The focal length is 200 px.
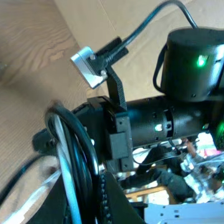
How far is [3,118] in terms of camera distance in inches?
15.84

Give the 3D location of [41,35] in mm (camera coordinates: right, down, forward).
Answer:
(-232, -254, 644)

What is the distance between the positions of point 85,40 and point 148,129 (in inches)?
28.71

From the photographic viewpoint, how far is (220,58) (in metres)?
0.190

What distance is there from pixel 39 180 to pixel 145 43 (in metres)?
0.646

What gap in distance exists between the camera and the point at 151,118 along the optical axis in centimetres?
22.4

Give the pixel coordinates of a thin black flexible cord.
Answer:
(81,149)

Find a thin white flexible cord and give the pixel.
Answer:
[65,168]

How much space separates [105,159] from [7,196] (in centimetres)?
25.9

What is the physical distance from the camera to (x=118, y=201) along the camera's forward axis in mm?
66

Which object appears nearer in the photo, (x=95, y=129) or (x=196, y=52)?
(x=196, y=52)

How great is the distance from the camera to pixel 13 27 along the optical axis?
526mm

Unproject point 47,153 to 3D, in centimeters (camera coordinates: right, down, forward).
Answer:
(-7.5, 4.8, 22.9)

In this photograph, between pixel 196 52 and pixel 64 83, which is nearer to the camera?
pixel 196 52

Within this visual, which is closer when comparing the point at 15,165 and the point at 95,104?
the point at 95,104

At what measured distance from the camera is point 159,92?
90.6 cm

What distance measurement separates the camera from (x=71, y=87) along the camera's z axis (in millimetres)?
696

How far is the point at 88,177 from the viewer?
7.9 centimetres

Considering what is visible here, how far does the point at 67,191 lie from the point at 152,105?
0.174m
